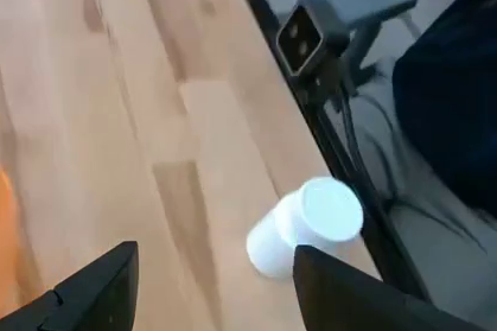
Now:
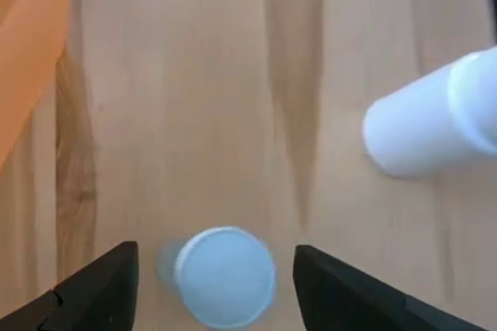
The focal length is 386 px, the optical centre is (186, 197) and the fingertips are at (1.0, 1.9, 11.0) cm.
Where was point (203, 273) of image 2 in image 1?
out of view
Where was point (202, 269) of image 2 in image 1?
out of view
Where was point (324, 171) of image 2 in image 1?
[226, 288]
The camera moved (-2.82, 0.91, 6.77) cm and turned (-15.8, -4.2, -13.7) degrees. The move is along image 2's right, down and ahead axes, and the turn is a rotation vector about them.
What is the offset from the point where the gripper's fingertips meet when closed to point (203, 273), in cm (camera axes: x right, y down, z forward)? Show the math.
In image 1: out of view, so can't triangulate
Depth by eye: about 10.3 cm
Right of the camera = (x - centre x) * depth / focal length = (203 - 186) * 10.3 / 386 = 0.5 cm
Down from the camera = (y - centre y) * depth / focal length = (273 - 197) * 10.3 / 386 = 2.0 cm
Offset = (right, down, depth) - fingertips = (0.5, 2.0, 10.3) - (1.0, 1.9, 11.0) = (-0.5, 0.1, -0.7) cm
Is that point where the fingertips would close? yes
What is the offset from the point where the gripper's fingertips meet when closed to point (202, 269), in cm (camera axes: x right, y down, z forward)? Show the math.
In image 1: out of view, so can't triangulate
Depth by eye: about 10.3 cm
Right of the camera = (x - centre x) * depth / focal length = (202 - 186) * 10.3 / 386 = 0.4 cm
Down from the camera = (y - centre y) * depth / focal length = (269 - 197) * 10.3 / 386 = 1.9 cm
Offset = (right, down, depth) - fingertips = (0.4, 1.9, 10.3) - (1.0, 1.9, 11.0) = (-0.6, 0.0, -0.7) cm
Is that point where the fingertips would close? yes
